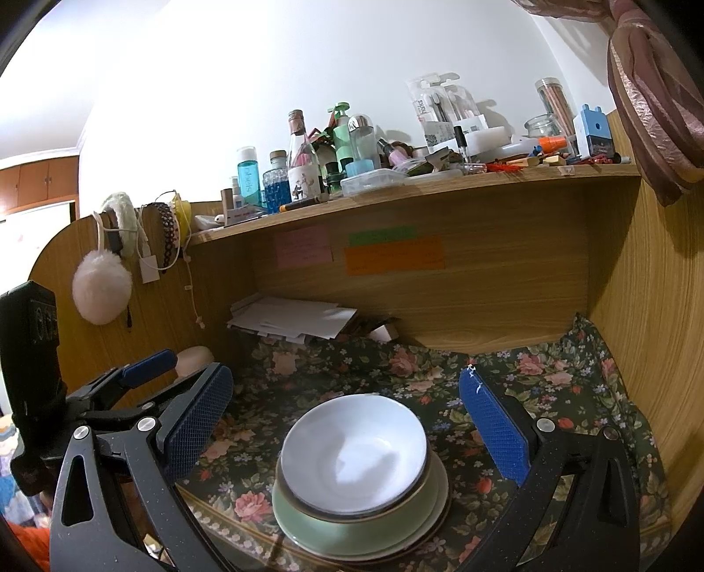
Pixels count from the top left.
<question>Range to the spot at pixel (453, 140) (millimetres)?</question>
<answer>300 mm</answer>
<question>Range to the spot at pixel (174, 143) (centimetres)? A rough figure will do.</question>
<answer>71 cm</answer>
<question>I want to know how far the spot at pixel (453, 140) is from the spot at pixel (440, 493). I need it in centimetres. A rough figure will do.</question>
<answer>42 cm</answer>
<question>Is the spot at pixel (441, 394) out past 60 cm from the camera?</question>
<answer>no</answer>
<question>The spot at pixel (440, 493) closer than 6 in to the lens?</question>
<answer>no</answer>
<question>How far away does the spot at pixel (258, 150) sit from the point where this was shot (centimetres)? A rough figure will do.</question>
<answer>60 cm</answer>
